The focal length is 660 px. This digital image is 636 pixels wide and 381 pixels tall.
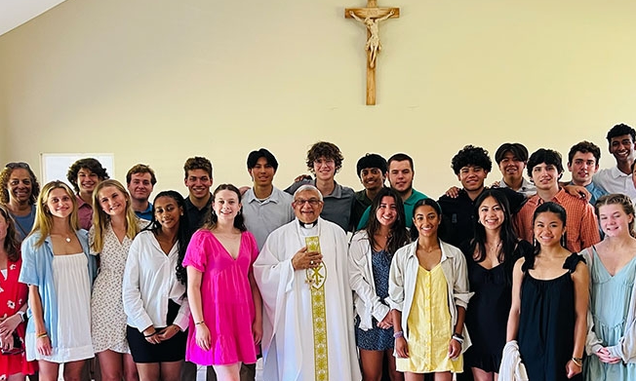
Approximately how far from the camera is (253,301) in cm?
341

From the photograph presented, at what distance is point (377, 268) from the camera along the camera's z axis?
336cm

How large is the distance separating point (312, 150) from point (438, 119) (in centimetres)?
236

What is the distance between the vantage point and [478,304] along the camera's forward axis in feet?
10.5

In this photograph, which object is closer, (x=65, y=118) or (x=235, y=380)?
(x=235, y=380)

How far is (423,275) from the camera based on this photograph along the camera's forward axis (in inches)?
126

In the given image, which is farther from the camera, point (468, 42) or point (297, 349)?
point (468, 42)

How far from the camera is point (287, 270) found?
3343 millimetres

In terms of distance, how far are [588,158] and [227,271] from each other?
2.21 meters

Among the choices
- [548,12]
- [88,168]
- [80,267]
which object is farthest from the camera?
[548,12]

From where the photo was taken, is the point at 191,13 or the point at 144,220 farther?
the point at 191,13

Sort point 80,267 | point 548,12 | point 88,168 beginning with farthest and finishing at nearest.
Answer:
point 548,12, point 88,168, point 80,267

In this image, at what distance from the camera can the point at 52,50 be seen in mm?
6193

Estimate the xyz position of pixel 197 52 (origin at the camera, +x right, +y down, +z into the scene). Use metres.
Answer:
(-1.11, -1.27, 6.11)

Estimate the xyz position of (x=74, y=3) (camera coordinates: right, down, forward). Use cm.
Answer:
(-226, -173, 617)

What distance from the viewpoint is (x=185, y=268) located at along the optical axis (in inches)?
131

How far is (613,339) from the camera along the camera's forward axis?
297 cm

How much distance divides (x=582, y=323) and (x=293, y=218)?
5.33 ft

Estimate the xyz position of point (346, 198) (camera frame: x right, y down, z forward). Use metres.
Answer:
(0.17, 0.05, 3.95)

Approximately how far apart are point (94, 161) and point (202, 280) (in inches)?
46.3

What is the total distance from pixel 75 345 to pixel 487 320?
1997 millimetres

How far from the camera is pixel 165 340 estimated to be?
3308 millimetres

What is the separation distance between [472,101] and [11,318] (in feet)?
13.8
